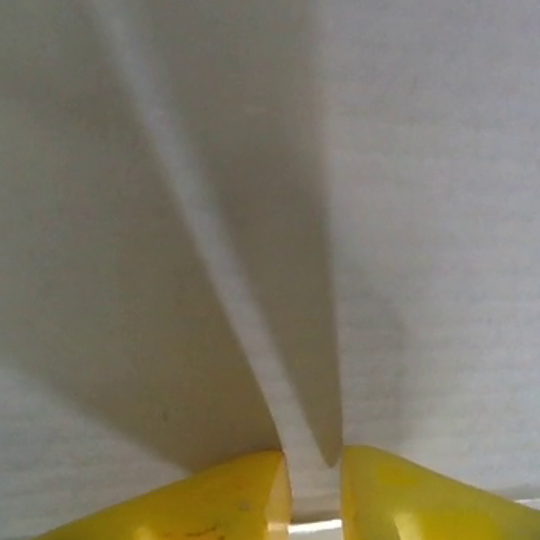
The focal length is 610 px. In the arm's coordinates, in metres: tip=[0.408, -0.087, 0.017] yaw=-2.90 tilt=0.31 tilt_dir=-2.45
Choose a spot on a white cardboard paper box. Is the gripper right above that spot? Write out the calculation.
White cardboard paper box: at (190, 177)
Going straight down, the gripper lands at: (310, 475)
Error right in the picture ≈ -0.016 m
Error up in the picture ≈ 0.048 m
Picture right, in the arm's axes = (cos(yaw), sin(yaw)) = (cos(-2.90), sin(-2.90)) = (-0.971, -0.239)
Picture up, in the arm's axes = (-sin(yaw), cos(yaw)) = (0.239, -0.971)
Move = error right × picture right + error up × picture up = -0.016 × (-0.971, -0.239) + 0.048 × (0.239, -0.971) = (0.027, -0.043) m
Target = tip + move = (0.408, -0.087) + (0.027, -0.043) = (0.435, -0.130) m
Length of the move = √(0.027² + (-0.043)²) = 0.051 m
Lined up (within 0.02 m)? 0.051 ≥ 0.02, so no
